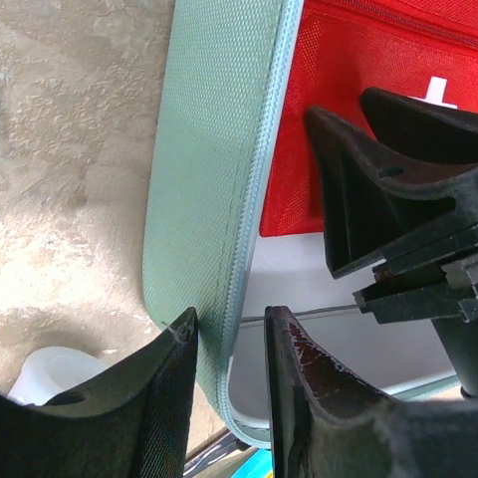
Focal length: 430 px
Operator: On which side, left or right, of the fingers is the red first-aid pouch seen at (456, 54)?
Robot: right
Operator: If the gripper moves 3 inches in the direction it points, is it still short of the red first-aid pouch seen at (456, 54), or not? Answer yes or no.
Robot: yes
